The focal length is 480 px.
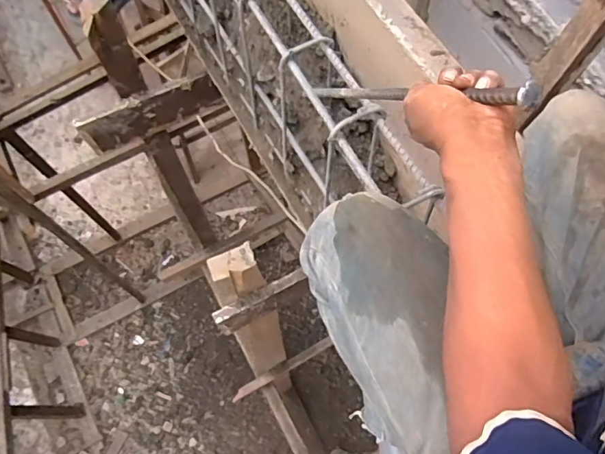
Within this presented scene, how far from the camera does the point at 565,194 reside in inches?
20.40

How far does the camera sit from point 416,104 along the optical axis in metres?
0.411

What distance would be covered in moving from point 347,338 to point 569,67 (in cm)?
57.0

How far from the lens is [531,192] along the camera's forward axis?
56.3 cm

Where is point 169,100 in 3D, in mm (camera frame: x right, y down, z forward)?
(-311, -297, 1144)

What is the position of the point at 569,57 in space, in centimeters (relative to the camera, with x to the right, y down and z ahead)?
(40.8, -25.8, 72.9)

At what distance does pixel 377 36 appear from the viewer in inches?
27.93

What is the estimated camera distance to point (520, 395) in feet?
1.034

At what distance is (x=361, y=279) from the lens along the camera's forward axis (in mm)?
493

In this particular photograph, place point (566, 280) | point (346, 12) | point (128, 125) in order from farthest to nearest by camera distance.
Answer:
1. point (128, 125)
2. point (346, 12)
3. point (566, 280)

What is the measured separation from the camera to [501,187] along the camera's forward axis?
363 millimetres

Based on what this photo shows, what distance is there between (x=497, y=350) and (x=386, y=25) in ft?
1.668

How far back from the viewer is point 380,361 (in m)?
0.462

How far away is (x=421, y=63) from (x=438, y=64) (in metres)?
0.023

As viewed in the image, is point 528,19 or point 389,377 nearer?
point 389,377

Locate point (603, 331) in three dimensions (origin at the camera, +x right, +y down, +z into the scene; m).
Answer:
(0.290, 0.100, 0.458)

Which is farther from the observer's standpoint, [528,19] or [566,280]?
[528,19]

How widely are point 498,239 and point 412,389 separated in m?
0.171

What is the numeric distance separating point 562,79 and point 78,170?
1977 mm

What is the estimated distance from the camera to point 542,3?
1.466 m

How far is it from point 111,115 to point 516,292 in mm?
1012

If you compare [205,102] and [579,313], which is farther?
[205,102]

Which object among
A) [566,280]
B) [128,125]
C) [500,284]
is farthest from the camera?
[128,125]
